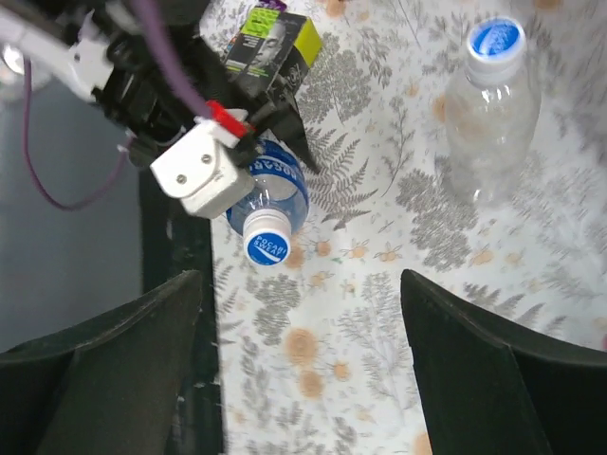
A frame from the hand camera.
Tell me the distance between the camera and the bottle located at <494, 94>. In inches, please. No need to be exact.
9

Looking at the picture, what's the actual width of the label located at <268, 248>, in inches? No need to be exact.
1

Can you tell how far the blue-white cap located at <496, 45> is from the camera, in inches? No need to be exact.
8

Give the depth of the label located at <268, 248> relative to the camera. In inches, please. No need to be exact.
9

